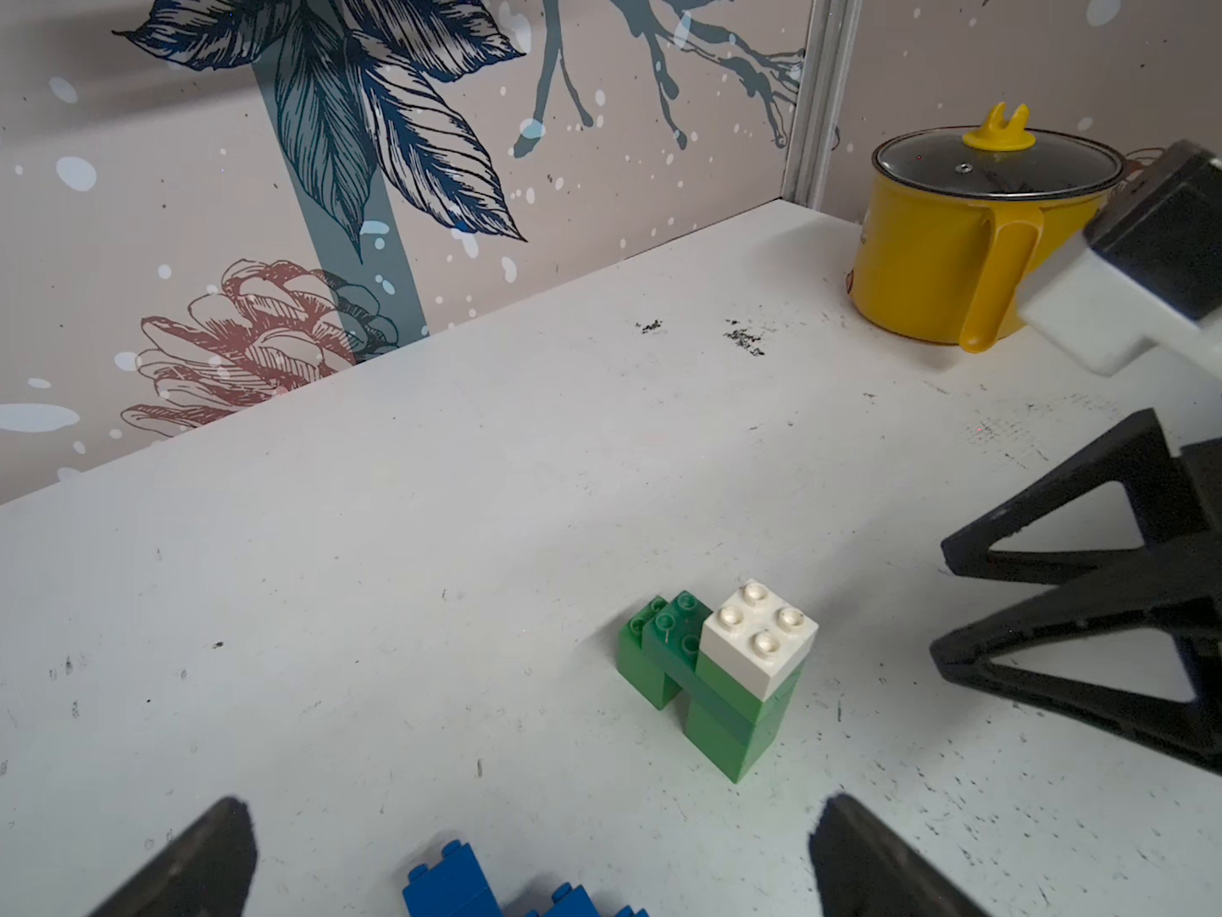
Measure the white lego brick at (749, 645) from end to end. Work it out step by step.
Physical span ≈ 3.6 cm
Edges: (728, 672), (785, 602)
Span in the image = √((785 - 728)² + (672 - 602)²) = 90 px
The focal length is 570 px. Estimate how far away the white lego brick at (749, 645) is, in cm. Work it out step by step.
Distance from the camera = focal length · physical span / span in the image = 570 · 3.6 / 90 = 22.8 cm
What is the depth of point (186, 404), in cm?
55.8
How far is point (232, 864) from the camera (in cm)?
8.9
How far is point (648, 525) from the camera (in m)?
0.399
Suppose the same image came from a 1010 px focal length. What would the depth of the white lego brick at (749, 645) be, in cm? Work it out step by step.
Distance from the camera = focal length · physical span / span in the image = 1010 · 3.6 / 90 = 40.4 cm
